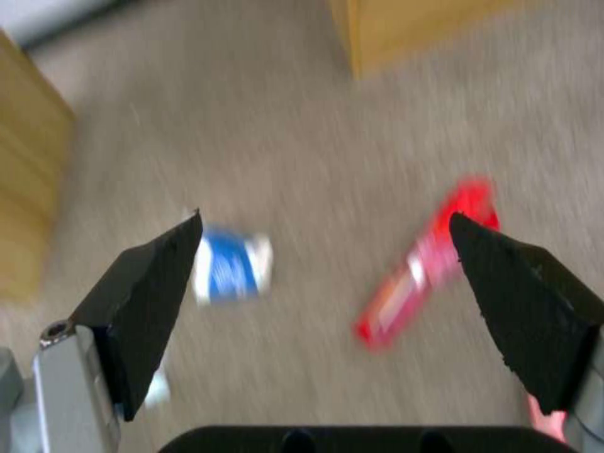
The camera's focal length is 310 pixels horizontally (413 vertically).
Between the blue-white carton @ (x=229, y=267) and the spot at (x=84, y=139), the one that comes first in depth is the blue-white carton @ (x=229, y=267).
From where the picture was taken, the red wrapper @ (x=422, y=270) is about 41cm away.
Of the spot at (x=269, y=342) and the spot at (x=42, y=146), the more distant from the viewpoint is the spot at (x=42, y=146).
